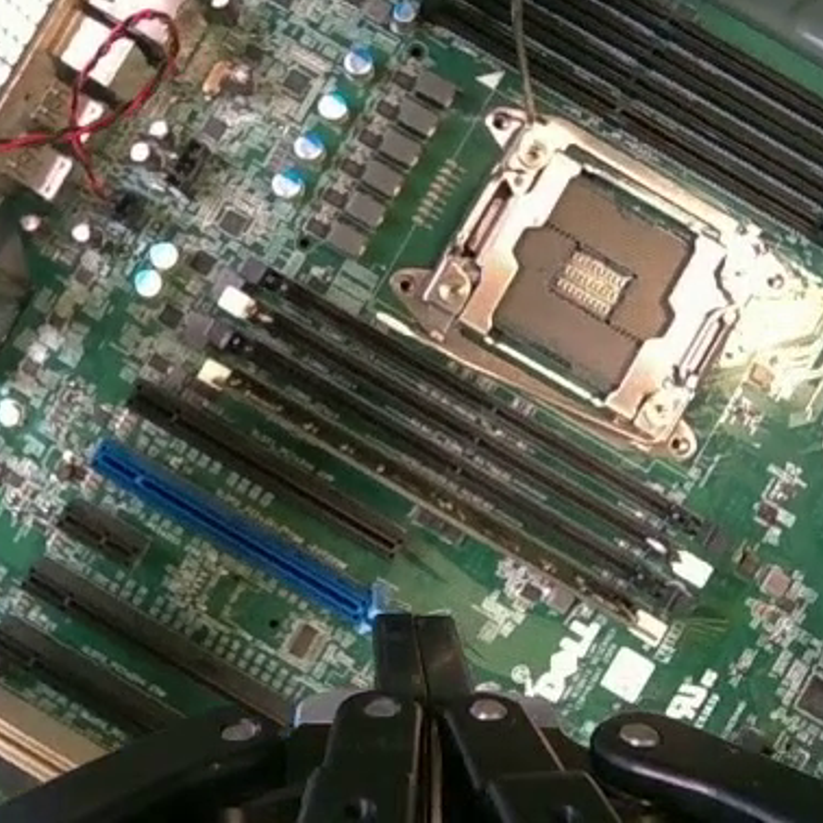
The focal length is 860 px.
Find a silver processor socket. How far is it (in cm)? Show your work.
Location: (595, 277)
Edge pixels: (468, 215), (719, 351)
Apparent size = √((719 − 468)² + (351 − 215)²) = 285 px
Real size ≈ 8.3 cm
Depth = focal length × real size ÷ apparent size = 860 × 8.3 ÷ 285 = 25.0 cm
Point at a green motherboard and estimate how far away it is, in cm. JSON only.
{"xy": [297, 212], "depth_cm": 25.8}
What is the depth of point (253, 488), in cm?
25.6
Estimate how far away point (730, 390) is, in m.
0.254
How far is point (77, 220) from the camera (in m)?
0.259
